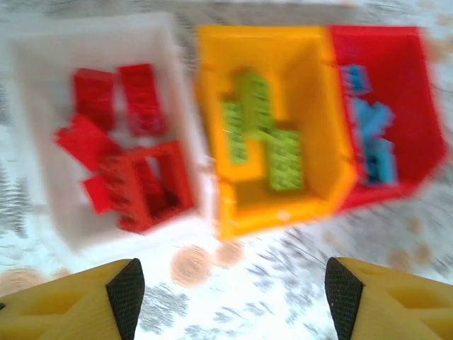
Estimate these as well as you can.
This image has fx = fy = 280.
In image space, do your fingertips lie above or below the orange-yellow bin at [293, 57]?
The fingertips appear below the orange-yellow bin at [293, 57] in the shot.

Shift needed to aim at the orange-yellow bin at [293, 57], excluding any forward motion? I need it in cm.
That's 6.2 cm to the right and 5.4 cm up.

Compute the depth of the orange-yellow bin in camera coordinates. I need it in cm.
The camera is 27.5 cm from the orange-yellow bin.

